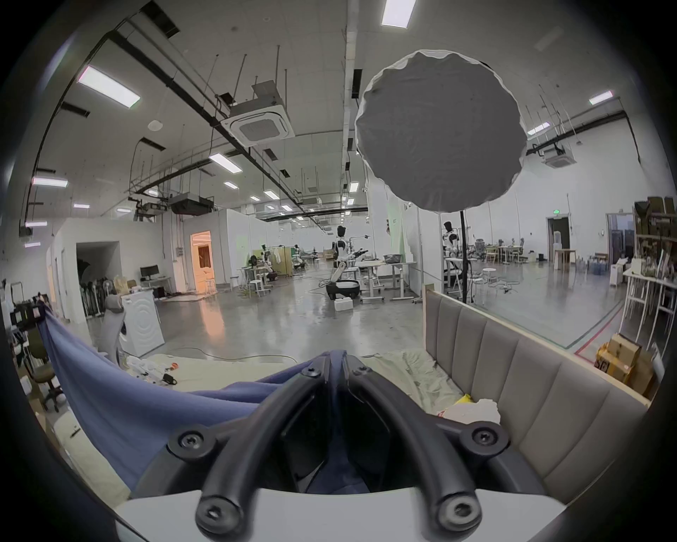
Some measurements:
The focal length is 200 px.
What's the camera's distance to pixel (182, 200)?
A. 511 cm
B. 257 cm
A.
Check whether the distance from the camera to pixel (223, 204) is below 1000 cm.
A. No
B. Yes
B.
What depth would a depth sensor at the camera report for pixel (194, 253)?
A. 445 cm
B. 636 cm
B.
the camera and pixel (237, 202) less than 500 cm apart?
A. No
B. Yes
A.
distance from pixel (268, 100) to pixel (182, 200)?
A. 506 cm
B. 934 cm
A.
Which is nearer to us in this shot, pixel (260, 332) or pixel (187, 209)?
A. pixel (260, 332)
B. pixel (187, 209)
A.
